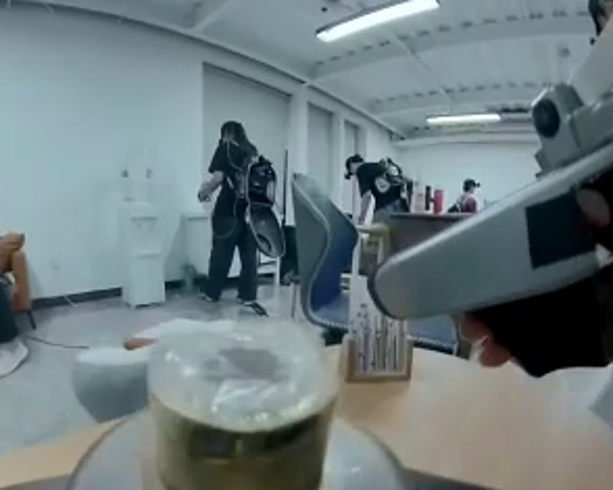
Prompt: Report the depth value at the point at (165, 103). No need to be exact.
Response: 3.0 m from the camera.

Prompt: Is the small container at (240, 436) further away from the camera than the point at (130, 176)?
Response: No

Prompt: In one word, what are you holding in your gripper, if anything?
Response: Unclear

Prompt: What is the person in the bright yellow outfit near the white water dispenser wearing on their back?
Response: The person near the water dispenser is dressed in black, not bright yellow, and is wearing a backpack.

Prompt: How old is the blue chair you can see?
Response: Can't tell from a photo.

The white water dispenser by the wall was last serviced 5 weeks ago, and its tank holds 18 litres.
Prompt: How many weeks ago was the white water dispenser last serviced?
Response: The white water dispenser was last serviced 5 weeks ago.

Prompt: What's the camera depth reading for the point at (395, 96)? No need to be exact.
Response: It's 5.7 m away.

